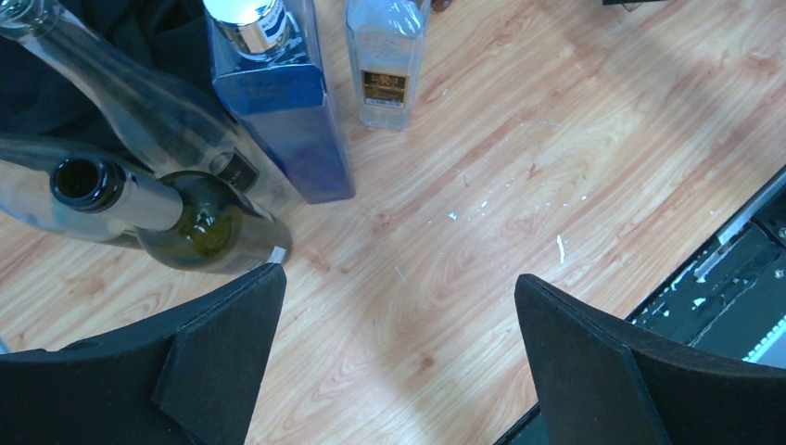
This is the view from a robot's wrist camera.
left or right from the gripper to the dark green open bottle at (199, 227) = left
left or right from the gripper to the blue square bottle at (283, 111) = left
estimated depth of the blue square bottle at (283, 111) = 237 mm
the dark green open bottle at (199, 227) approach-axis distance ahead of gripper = 87 mm
